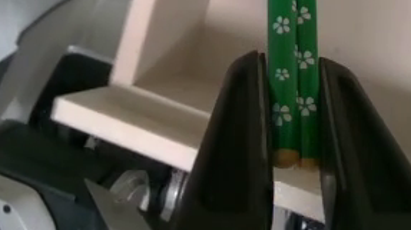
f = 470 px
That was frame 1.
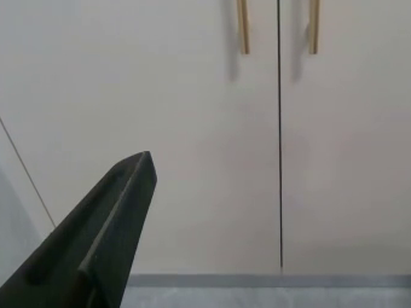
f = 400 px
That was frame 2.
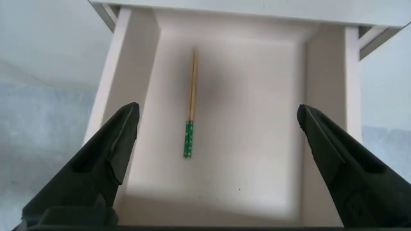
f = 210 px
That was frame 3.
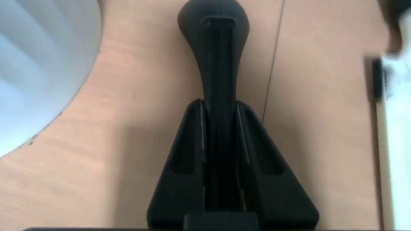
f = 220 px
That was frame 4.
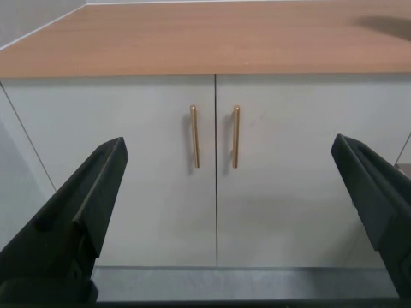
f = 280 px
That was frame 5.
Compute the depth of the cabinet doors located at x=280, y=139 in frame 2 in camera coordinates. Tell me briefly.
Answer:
562 millimeters, roughly.
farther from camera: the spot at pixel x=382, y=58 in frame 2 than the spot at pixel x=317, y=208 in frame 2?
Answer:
No.
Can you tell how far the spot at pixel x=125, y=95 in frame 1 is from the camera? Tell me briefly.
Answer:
366 millimeters from the camera.
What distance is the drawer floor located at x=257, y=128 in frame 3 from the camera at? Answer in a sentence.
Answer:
The depth is 418 millimeters.
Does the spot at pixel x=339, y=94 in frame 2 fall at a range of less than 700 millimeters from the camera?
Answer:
Yes.
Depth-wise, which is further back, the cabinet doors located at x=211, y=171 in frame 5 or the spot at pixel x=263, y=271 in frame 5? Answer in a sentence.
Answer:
The spot at pixel x=263, y=271 in frame 5 is more distant.
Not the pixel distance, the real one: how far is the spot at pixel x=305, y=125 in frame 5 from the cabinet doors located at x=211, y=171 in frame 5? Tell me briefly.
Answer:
~226 millimeters
